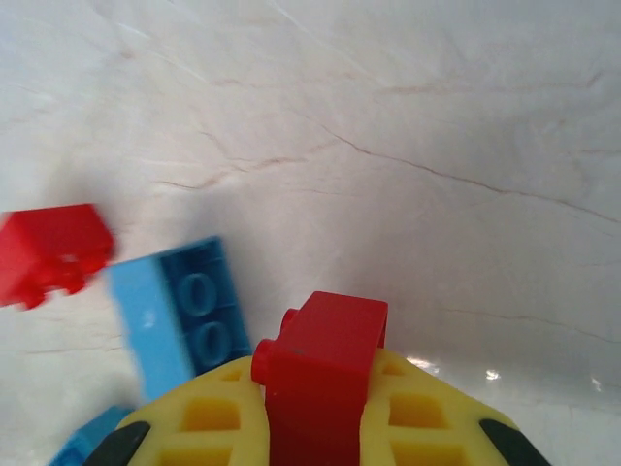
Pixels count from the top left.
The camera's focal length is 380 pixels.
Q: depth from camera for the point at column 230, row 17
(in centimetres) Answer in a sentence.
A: The z-distance from the camera to the point at column 230, row 17 is 11.4 cm.
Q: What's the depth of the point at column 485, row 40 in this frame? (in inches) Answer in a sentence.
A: The range from the camera to the point at column 485, row 40 is 3.6 in.
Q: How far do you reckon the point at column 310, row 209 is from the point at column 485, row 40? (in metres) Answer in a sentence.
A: The direct distance between the point at column 310, row 209 and the point at column 485, row 40 works out to 0.062 m.
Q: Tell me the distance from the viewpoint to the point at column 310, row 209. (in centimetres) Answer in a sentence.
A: The distance between the lens and the point at column 310, row 209 is 11.5 cm.
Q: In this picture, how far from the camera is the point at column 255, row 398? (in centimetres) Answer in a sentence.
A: The point at column 255, row 398 is at a depth of 7.0 cm.
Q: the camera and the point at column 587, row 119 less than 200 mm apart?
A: yes
